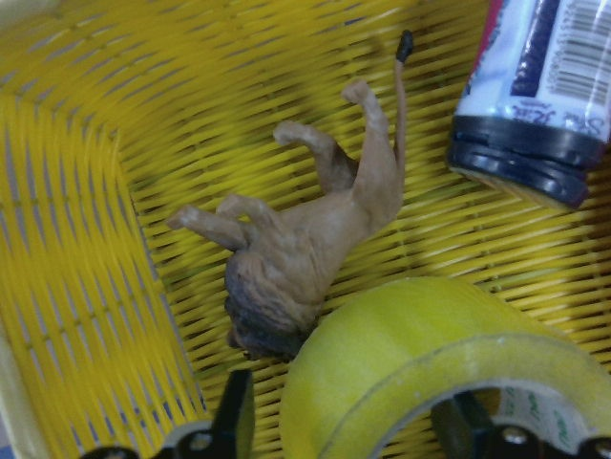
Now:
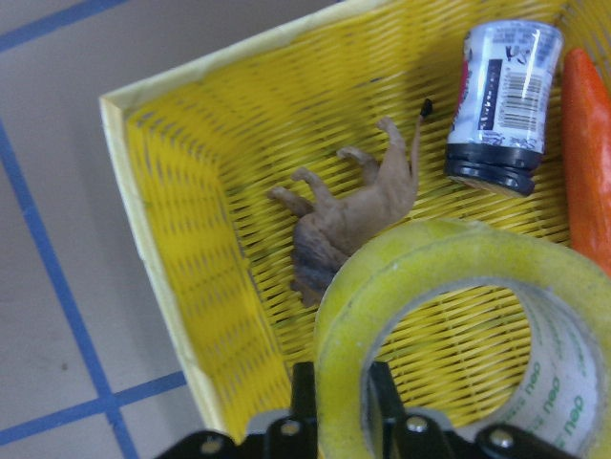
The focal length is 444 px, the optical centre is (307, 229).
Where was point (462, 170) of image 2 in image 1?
[476, 161]
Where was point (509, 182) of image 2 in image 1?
[549, 185]
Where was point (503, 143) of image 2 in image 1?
[551, 122]
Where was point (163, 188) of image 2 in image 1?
[10, 180]
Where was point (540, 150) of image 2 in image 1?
[606, 138]
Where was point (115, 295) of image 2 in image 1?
out of view
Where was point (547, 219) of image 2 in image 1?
[600, 238]
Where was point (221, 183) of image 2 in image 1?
[124, 171]
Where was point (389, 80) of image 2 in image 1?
[375, 22]
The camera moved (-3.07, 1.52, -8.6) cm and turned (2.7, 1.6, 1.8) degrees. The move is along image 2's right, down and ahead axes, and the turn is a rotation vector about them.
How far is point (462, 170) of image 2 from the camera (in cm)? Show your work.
Same point in image 1: (476, 161)
Lens distortion: small
With the camera's turn undone = (476, 161) rotated by (-2.7, -1.6, -1.8) degrees = (459, 178)
Disparity in y = 178 - 170 = 8 px, too small to triangulate
Estimated depth ≈ 23.5 cm
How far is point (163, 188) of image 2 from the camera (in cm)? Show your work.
Same point in image 1: (10, 180)
Lens distortion: small
With the camera's turn undone = (10, 180) rotated by (-2.7, -1.6, -1.8) degrees = (-8, 210)
Disparity in x = -8 - 163 = -171 px
Pixels from centre = -8 - 307 = -315 px
Depth = (focal length * move right - pixels from centre * move ahead) / disparity = (444 * (-3.07) - (-315) * (-8.6)) / (-171) = (-1363.08 - 2709) / (-171) = -4072.08 / (-171) = 23.8 cm
